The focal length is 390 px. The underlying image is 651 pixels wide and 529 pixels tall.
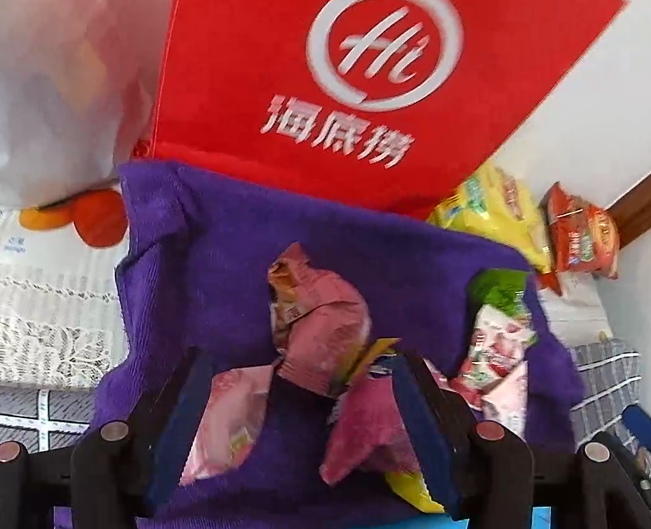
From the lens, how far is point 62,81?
0.15 metres

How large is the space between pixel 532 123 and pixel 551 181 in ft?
0.44

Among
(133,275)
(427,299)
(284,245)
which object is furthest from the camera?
(427,299)

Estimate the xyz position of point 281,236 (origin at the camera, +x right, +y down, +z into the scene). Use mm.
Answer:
(-30, -20, 268)

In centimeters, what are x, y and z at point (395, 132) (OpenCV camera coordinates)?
(4.5, -8.3, 23.3)

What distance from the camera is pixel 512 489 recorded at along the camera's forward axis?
0.187ft

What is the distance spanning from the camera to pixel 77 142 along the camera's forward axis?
0.19 meters

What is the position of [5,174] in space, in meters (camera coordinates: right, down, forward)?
(-0.181, -0.051, 0.160)

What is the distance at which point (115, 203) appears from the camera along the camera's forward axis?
24.1cm

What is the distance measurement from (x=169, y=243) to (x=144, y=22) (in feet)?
0.58

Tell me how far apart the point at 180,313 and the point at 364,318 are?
0.338 feet

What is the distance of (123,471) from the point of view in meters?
0.06

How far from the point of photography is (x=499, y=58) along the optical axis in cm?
18.5

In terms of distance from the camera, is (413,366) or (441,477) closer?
(441,477)

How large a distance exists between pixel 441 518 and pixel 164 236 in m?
0.22

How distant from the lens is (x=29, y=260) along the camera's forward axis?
0.19m

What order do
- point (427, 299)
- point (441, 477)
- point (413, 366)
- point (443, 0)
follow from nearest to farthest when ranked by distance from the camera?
point (441, 477)
point (413, 366)
point (443, 0)
point (427, 299)

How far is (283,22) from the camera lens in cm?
16.3

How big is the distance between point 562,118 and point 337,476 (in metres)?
0.43

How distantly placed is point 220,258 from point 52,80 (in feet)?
0.50

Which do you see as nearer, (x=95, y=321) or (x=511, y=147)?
(x=95, y=321)

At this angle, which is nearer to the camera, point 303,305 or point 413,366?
point 413,366

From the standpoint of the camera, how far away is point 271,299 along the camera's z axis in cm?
21.1
